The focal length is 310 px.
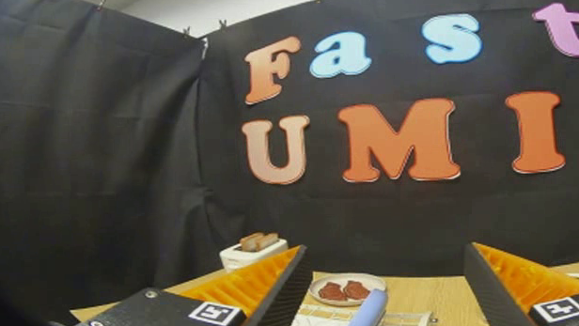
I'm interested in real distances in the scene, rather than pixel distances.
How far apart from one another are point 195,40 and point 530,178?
1.500 metres

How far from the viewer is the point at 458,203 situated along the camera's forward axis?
725mm

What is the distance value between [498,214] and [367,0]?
102.2 cm

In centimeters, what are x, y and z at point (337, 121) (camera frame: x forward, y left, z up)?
(91.6, -14.0, 16.3)

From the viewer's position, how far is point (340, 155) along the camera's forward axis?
2.983 ft

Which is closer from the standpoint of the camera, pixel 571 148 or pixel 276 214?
pixel 571 148

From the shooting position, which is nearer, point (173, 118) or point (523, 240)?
point (523, 240)

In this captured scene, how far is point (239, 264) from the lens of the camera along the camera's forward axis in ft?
2.250

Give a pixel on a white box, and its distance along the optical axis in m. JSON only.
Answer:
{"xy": [242, 258], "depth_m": 0.694}

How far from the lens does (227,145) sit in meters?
1.166

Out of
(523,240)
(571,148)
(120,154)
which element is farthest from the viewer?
(120,154)

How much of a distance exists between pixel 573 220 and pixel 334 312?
2.238ft

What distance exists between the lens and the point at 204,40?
1315 millimetres

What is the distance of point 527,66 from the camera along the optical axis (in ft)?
2.006

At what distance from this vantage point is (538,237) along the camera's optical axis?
60.3cm

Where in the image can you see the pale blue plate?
[357,325]

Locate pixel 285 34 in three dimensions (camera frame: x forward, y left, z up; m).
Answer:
(1.056, 0.054, 0.631)

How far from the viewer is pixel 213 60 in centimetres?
125.2

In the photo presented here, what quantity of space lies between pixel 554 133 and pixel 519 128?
4.01 inches
